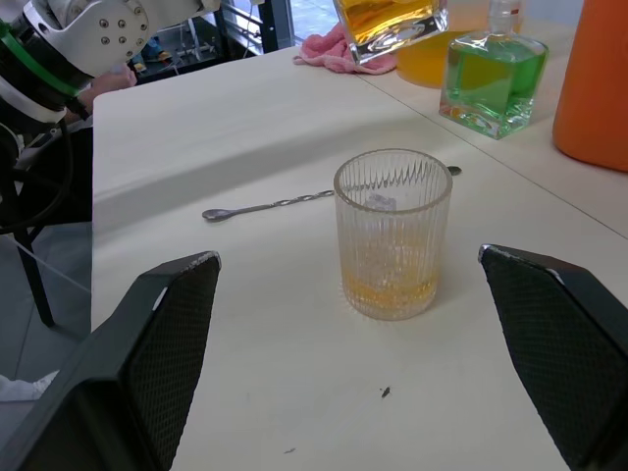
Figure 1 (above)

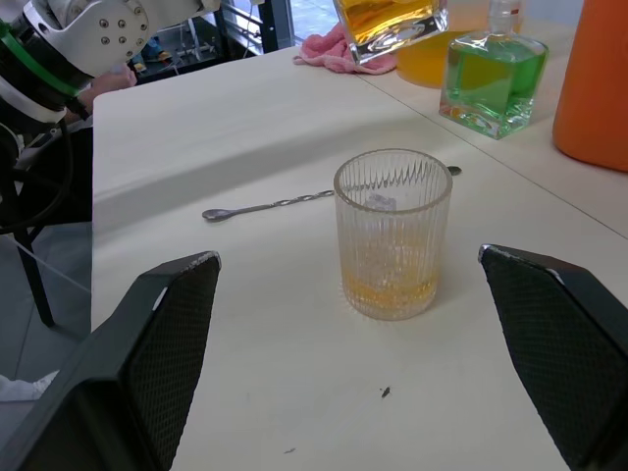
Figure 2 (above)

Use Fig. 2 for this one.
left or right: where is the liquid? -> Right
